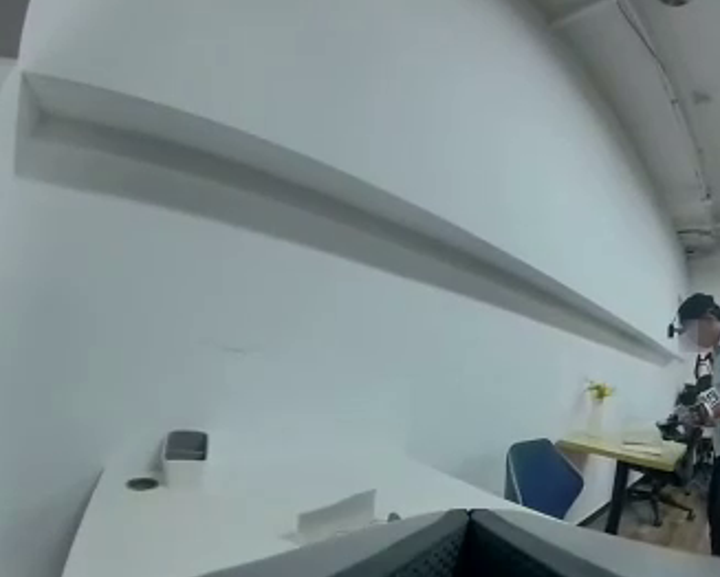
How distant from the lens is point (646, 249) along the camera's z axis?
6.779 feet

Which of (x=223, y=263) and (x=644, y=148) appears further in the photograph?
(x=644, y=148)

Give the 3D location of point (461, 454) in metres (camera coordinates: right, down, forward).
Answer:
(0.351, 0.617, 1.089)

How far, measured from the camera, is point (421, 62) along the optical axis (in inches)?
38.71

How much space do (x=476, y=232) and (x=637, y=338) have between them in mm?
2166

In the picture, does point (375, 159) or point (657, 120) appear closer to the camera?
point (375, 159)

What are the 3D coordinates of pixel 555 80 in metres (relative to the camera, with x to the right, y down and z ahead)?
(0.952, -1.185, 1.487)

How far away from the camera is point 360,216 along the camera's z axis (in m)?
1.00

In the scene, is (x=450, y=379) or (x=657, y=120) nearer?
(x=450, y=379)

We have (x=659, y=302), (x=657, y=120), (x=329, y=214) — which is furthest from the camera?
(x=659, y=302)

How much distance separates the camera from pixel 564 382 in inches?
58.78

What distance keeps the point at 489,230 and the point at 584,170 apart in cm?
101.8

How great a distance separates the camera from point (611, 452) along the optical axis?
1.14 m

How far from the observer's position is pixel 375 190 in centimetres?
87.0

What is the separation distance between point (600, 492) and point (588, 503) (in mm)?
207

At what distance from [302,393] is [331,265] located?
34.6cm

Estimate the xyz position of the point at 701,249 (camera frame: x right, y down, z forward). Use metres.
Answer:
(4.674, -0.814, 3.139)

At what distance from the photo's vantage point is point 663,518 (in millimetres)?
1429

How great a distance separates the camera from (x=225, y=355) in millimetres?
786

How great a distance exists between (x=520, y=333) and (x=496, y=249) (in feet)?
1.53

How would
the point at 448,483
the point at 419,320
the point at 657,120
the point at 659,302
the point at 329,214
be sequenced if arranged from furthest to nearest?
the point at 659,302, the point at 657,120, the point at 419,320, the point at 329,214, the point at 448,483

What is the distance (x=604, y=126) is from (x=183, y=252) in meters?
2.50

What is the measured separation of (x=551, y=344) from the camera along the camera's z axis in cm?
144.9
